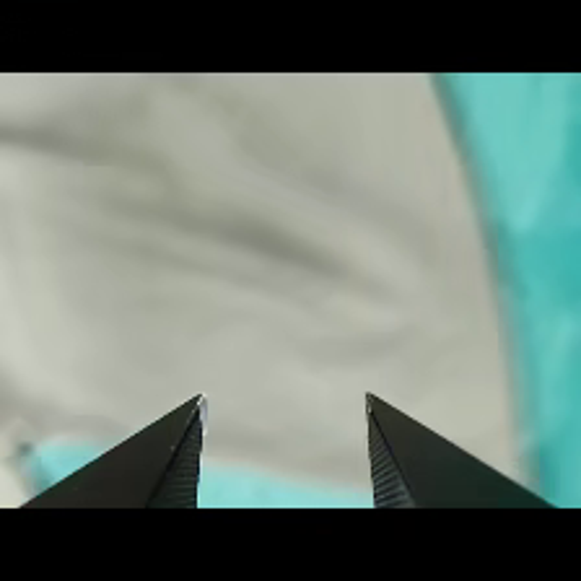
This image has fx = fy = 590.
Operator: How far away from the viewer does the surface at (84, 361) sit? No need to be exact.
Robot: 406 mm, roughly.
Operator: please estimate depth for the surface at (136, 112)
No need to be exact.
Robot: I'd say 334 mm.
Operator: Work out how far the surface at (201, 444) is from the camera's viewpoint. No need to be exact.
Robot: Around 159 mm.
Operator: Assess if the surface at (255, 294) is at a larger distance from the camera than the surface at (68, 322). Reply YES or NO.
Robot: NO
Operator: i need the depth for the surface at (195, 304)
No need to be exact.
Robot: It's roughly 355 mm from the lens.
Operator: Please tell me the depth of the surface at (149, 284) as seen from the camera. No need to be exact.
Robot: Looks like 366 mm.
